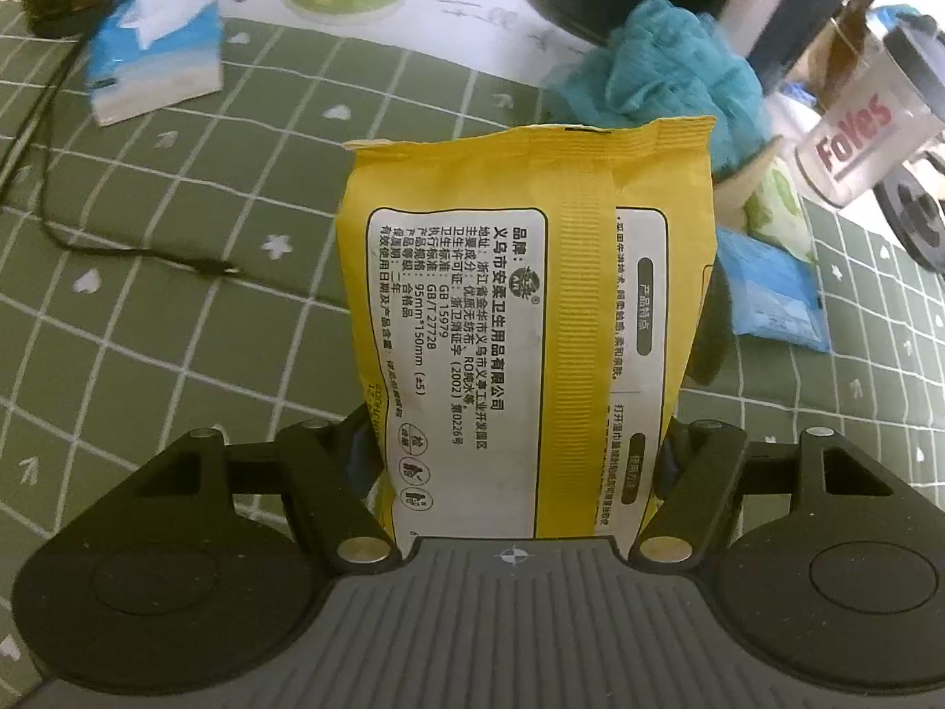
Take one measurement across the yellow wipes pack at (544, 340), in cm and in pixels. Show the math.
Real span: about 7.1 cm
Edge pixels: (354, 347), (694, 335)
Apparent span = sqrt((694 - 354)^2 + (347 - 335)^2) = 340 px
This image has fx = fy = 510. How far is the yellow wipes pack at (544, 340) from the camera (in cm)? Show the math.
Depth = focal length * real span / apparent span = 510 * 7.1 / 340 = 10.7 cm
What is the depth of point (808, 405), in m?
0.273
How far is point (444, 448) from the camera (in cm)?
10.3
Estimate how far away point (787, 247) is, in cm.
30.8
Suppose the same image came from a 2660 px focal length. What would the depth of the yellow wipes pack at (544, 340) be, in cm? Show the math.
Depth = focal length * real span / apparent span = 2660 * 7.1 / 340 = 55.5 cm
